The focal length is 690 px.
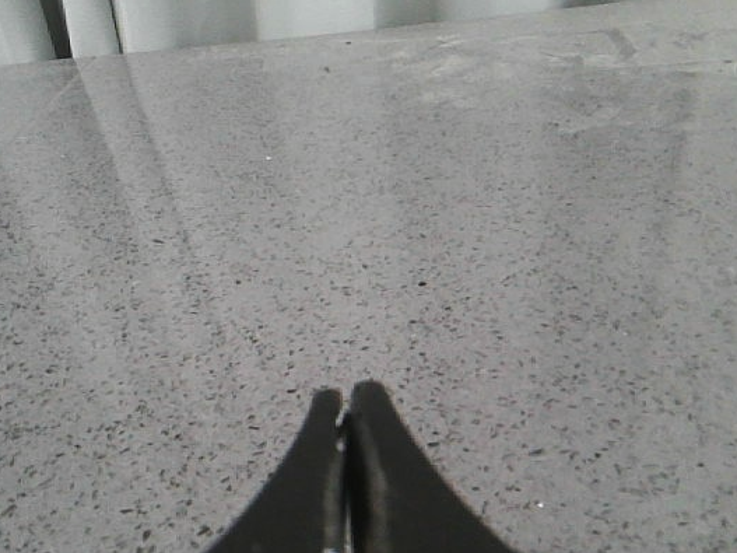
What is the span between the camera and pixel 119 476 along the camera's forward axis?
7.75 inches

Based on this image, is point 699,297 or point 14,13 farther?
point 14,13

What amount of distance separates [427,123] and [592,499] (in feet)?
0.901

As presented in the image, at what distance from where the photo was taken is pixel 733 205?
30.2 centimetres

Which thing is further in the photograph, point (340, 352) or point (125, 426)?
point (340, 352)

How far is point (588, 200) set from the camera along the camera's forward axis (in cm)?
31.5

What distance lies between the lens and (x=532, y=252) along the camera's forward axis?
282 mm

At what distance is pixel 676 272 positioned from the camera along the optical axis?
10.37 inches

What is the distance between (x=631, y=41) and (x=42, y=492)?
0.497 metres

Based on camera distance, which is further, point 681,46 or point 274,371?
point 681,46

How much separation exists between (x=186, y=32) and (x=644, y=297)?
497 mm

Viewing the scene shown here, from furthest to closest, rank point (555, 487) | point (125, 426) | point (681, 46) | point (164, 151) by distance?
point (681, 46) → point (164, 151) → point (125, 426) → point (555, 487)

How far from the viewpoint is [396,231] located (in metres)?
0.304

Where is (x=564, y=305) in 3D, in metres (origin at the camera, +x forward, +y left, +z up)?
(0.250, -0.070, -0.010)

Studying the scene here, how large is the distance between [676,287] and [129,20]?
20.22 inches

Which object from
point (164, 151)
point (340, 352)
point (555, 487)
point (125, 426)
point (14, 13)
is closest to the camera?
point (555, 487)

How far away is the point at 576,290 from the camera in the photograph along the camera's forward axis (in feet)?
0.844

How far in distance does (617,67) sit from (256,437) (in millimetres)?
382

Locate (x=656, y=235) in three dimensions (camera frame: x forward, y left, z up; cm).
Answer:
(28.6, -11.7, 1.7)

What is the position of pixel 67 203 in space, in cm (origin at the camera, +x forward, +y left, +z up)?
(35.3, 15.6, 3.8)

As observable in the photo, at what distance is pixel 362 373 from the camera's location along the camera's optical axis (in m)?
0.227

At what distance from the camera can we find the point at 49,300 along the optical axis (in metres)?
0.276

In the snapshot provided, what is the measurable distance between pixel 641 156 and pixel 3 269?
1.008 ft
